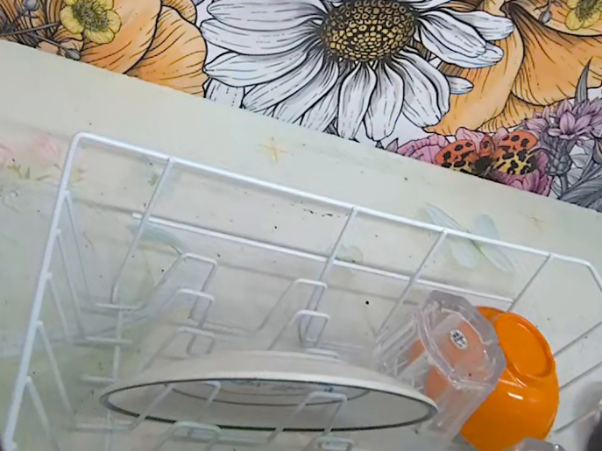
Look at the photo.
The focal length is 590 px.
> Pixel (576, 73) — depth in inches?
About 27.9 inches.
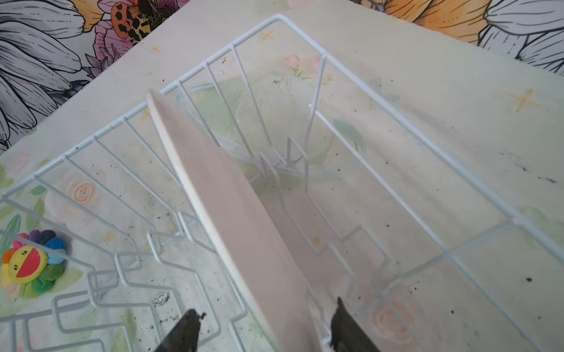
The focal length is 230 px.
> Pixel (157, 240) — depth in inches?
About 9.5 inches.
